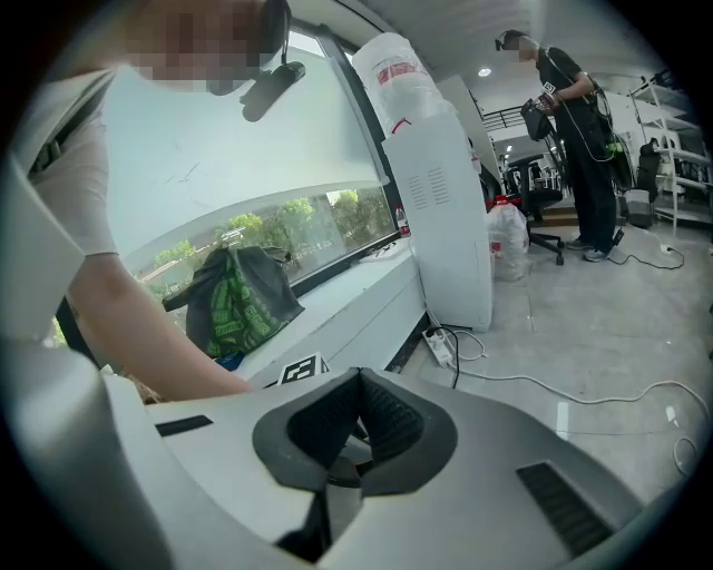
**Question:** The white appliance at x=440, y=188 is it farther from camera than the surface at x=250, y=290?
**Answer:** Yep

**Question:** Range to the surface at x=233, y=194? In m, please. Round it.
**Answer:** 0.50 m

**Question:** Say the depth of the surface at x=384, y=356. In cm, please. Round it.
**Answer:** 56 cm

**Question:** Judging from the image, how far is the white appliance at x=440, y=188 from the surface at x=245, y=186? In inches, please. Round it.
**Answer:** 29 in

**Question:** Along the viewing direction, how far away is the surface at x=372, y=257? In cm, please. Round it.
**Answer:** 81 cm

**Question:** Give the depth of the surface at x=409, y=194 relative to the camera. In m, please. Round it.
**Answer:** 0.57 m

